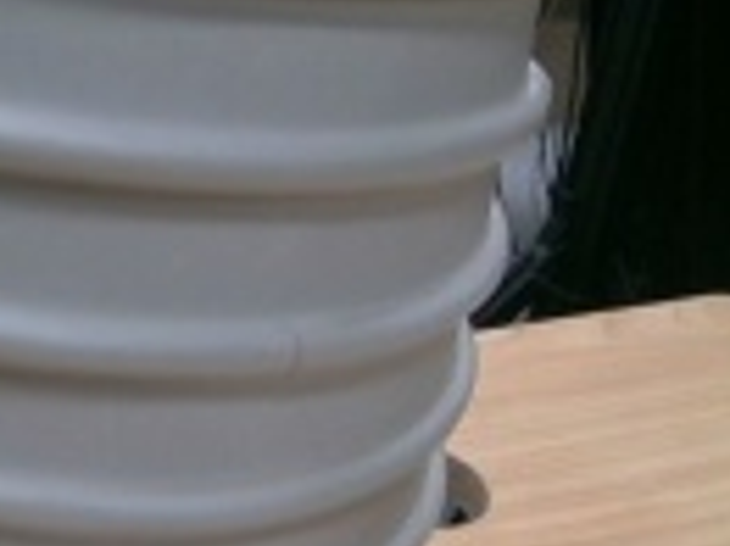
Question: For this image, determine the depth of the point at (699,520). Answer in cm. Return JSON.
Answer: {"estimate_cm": 42.4}

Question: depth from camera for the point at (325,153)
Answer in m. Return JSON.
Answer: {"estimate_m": 0.085}

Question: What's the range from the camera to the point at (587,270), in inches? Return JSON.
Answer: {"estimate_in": 64.6}

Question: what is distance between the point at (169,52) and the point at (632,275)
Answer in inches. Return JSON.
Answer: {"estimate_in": 63.2}

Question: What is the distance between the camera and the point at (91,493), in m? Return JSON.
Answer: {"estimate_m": 0.089}

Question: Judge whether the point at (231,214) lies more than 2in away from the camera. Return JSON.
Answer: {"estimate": true}

